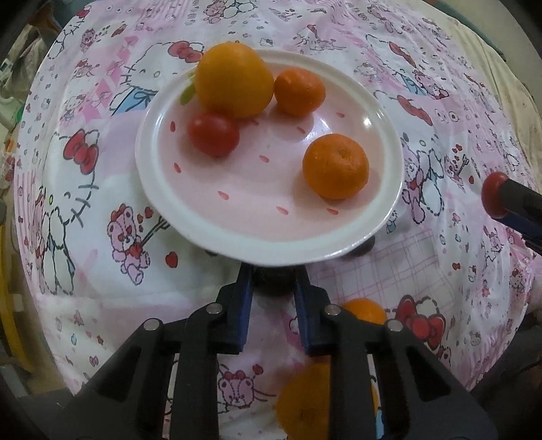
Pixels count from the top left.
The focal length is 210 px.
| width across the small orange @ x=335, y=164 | 1.7 inches |
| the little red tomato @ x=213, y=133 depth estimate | 4.9 inches |
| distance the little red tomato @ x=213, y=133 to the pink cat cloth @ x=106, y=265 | 4.4 inches |
